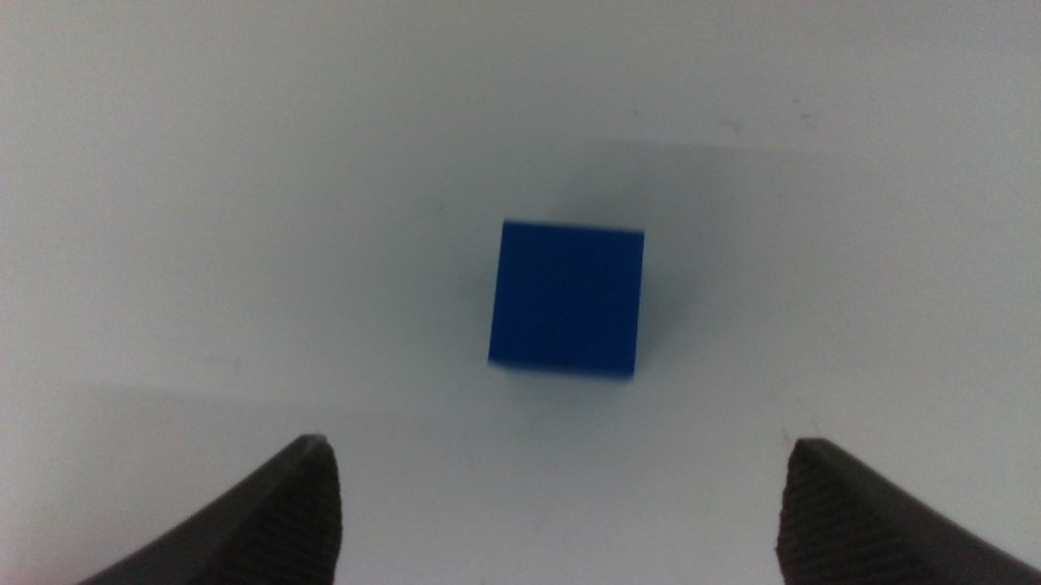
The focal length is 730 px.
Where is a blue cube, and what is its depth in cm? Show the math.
Location: (565, 316)
Edges: (560, 371), (573, 226)
Size in the image = √((573 - 560)² + (371 - 226)²) = 146 px
Actual size ≈ 5.2 cm
Depth = focal length · actual size / size in the image = 730 · 5.2 / 146 = 26.0 cm
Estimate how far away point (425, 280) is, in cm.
31.6
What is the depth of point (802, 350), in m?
0.295
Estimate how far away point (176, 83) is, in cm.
34.3
